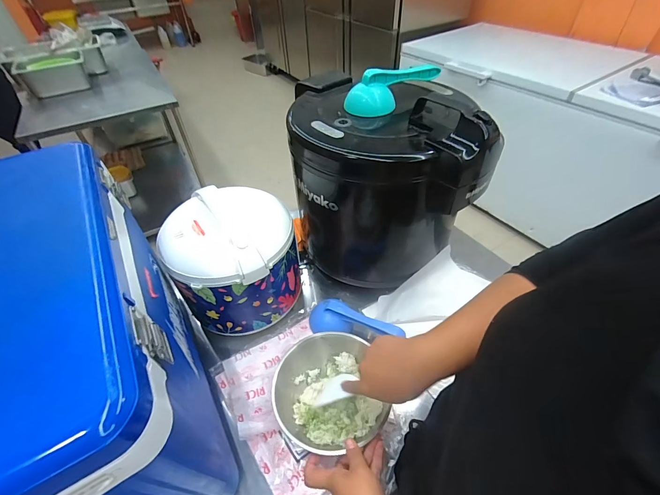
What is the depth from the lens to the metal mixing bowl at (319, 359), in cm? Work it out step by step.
Edge pixels: (331, 331), (331, 456)
Actual size across the line of sight ≈ 21.3 cm
Size in pixels = 456 - 331 = 125 px
Focal length ≈ 320 px
Distance = focal length · actual size / size in pixels = 320 · 21.3 / 125 = 54.5 cm
